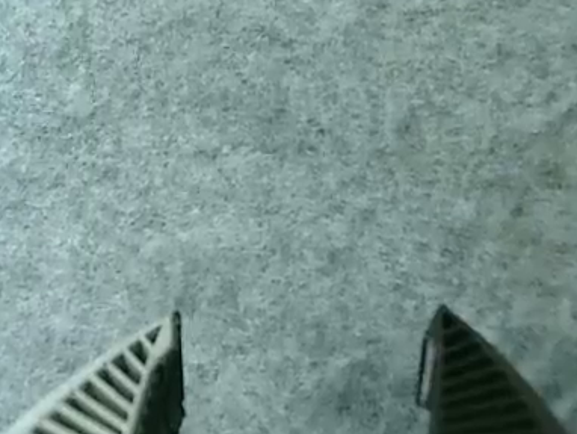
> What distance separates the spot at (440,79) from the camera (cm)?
The spot at (440,79) sits about 17.7cm away.
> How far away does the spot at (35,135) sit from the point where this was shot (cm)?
The camera is 19.2cm from the spot at (35,135).
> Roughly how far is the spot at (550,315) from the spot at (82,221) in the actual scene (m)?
Around 0.115m, point to point.
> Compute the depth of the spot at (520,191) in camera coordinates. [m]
0.161m, roughly.
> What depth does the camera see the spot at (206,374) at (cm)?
15.5cm or so.
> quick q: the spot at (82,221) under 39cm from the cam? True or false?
True
